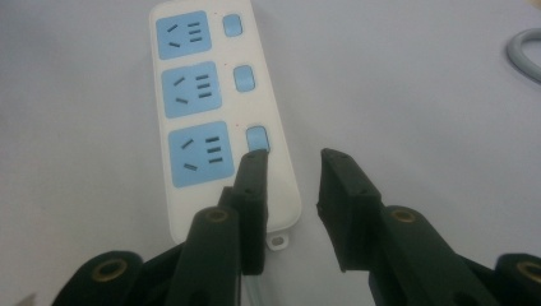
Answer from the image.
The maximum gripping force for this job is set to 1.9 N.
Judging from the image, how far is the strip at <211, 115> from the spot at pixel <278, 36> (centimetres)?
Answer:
9.4
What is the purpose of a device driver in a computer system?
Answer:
A device driver enables the operating system to communicate with and control a particular hardware device.
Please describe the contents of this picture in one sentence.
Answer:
A dark robotic gripper is open above a white power strip with blue socket panels and blue switches, which lies on a plain pale surface.
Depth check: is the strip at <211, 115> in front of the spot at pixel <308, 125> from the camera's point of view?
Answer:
yes
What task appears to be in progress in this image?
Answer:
The gripper appears to be positioned to grasp or manipulate the object lying on the surface.
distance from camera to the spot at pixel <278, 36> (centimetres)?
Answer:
21.3
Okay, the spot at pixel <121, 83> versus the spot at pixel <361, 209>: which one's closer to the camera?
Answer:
spot at pixel <361, 209>
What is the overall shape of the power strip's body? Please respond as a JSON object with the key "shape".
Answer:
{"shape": "elongated rectangle with rounded corners"}
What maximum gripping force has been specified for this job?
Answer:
1.9 N
